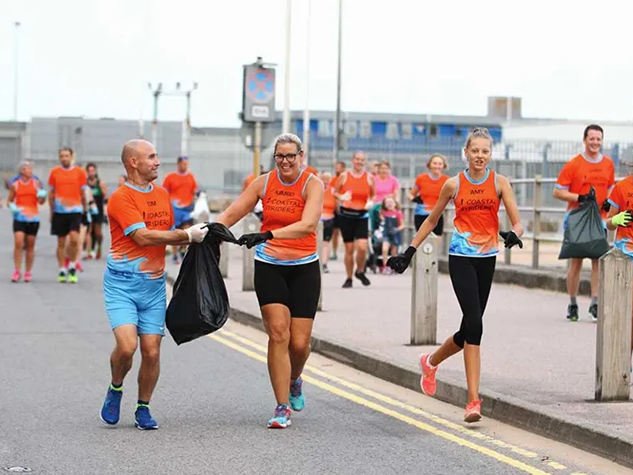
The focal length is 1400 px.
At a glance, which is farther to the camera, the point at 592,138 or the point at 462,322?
the point at 592,138

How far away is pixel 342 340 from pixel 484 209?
13.3 feet

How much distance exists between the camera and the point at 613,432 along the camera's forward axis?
8.06 metres

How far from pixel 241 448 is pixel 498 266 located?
44.8 feet

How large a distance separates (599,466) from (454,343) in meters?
1.88

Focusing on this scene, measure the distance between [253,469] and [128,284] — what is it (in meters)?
1.65

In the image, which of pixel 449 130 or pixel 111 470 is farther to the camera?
pixel 449 130

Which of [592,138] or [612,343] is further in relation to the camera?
[592,138]

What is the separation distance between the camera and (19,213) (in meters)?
21.0

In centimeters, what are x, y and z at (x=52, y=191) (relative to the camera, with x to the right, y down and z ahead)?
(-388, -67, 2069)

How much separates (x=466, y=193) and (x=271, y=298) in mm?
1520

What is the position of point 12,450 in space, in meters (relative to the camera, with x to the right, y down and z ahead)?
(-1.75, 1.23, 8.09)

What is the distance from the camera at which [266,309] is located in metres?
8.99

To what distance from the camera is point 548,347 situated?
12766 millimetres

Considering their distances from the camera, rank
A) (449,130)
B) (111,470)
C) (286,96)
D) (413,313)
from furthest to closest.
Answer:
(449,130)
(286,96)
(413,313)
(111,470)

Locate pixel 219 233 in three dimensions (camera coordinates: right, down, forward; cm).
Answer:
(-61, -2, 877)

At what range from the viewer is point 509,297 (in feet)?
61.3

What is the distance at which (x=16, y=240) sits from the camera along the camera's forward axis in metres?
21.1

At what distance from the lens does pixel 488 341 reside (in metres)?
13.3

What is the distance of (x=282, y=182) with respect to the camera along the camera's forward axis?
9057 mm

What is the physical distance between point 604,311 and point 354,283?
12.0 metres

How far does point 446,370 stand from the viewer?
11.0 meters

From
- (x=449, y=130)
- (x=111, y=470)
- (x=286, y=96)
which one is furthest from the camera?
(x=449, y=130)
